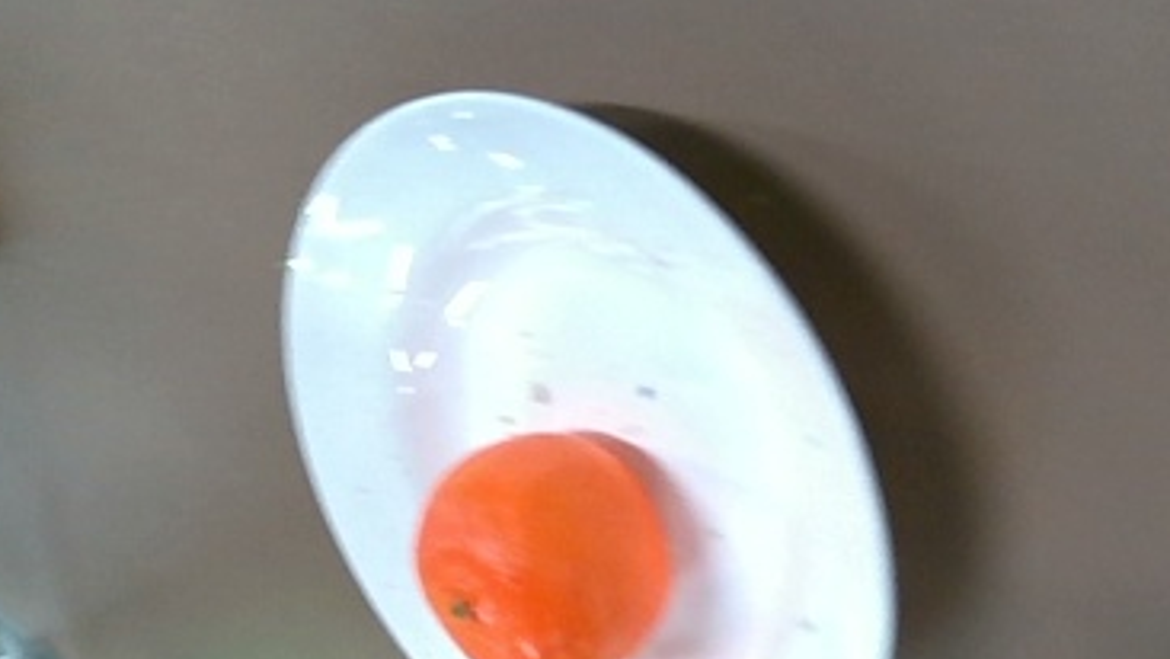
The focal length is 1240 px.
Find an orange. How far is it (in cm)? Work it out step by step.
Position in the image: (541, 532)
Endpoints: (429, 605), (660, 512)
Size in the image = √((660 - 429)² + (605 - 512)²) = 249 px
True size ≈ 7.0 cm
Distance from the camera = focal length · true size / size in the image = 1240 · 7.0 / 249 = 34.9 cm
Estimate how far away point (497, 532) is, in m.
0.326
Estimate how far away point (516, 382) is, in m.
0.372
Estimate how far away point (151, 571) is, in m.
0.635
